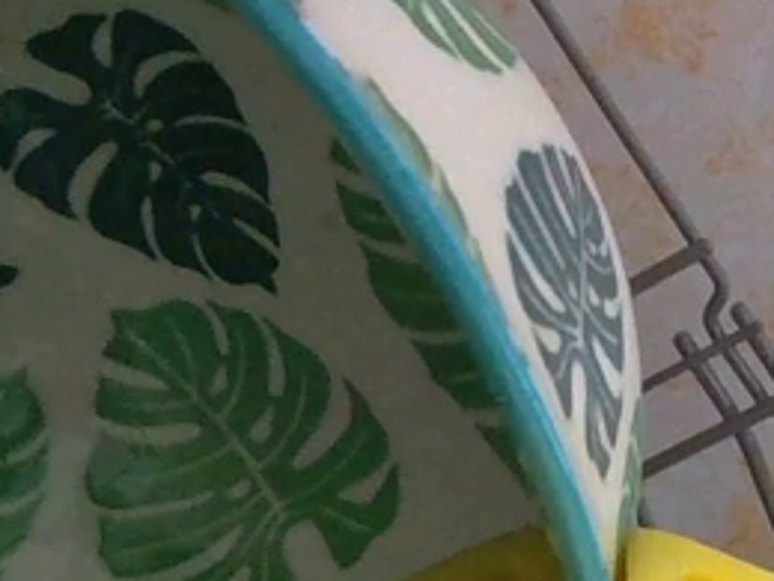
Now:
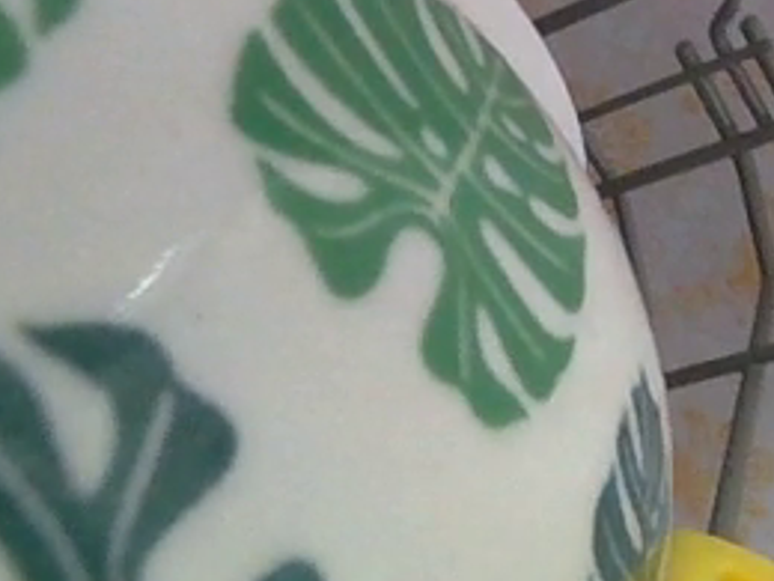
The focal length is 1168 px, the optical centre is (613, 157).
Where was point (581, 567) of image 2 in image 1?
moved
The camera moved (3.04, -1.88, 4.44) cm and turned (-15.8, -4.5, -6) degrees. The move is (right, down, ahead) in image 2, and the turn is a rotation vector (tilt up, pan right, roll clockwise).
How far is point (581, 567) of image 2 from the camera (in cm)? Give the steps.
Same point in image 1: it moved, so can't triangulate
Depth ≈ 6.0 cm
